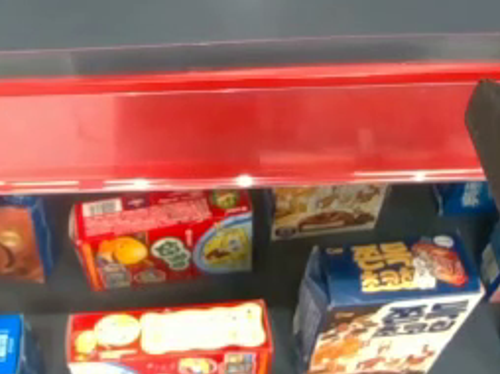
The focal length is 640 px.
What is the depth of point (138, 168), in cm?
21.4
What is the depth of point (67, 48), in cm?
20.1
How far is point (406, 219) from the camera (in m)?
0.56
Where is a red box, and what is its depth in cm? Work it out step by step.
Location: (189, 351)
Edges: (67, 361), (272, 345)
Span in the image = √((272 − 67)² + (361 − 345)²) = 206 px
Physical span ≈ 14.4 cm
Depth = focal length × physical span ÷ span in the image = 640 × 14.4 ÷ 206 = 44.7 cm
